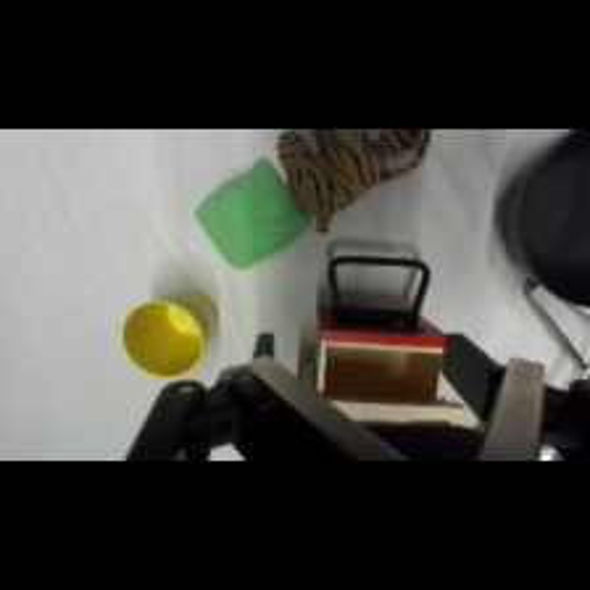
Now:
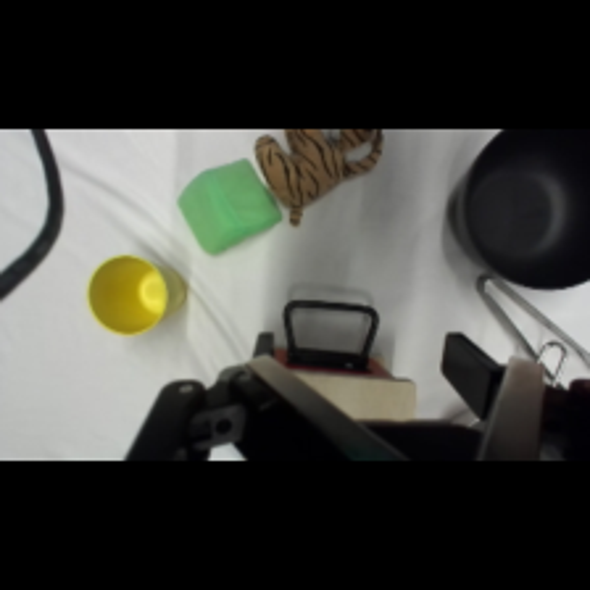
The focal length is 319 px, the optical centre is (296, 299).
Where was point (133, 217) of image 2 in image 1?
[151, 234]
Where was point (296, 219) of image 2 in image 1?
[324, 227]
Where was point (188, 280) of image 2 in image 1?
[217, 298]
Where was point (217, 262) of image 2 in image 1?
[245, 274]
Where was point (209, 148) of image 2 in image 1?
[224, 151]
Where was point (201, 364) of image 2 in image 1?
hidden
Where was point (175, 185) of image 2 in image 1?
[191, 197]
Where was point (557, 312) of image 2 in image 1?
out of view
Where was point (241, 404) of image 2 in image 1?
on the gripper
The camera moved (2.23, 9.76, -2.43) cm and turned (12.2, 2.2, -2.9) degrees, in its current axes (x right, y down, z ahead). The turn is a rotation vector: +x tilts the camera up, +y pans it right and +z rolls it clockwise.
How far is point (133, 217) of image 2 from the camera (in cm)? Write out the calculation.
In image 1: (151, 234)
Lens distortion: small
With the camera's turn undone = (151, 234) rotated by (-12.2, -2.2, 2.9) degrees = (141, 295)
Parallax in y = 295 − 217 = 78 px
Pixels from centre = 295 − 299 = -4 px
Depth = (focal length × move down − pixels from centre × move ahead) / parallax = (319 × 9.76 − (-4) × (-2.43)) / 78 = (3113.44 − 9.72) / 78 = 3103.72 / 78 = 39.8 cm
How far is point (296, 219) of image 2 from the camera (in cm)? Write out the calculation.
In image 1: (324, 227)
Lens distortion: small
With the camera's turn undone = (324, 227) rotated by (-12.2, -2.2, 2.9) degrees = (313, 297)
Parallax in y = 297 − 219 = 78 px
Pixels from centre = 297 − 299 = -2 px
Depth = (focal length × move down − pixels from centre × move ahead) / parallax = (319 × 9.76 − (-2) × (-2.43)) / 78 = (3113.44 − 4.86) / 78 = 3108.58 / 78 = 39.9 cm
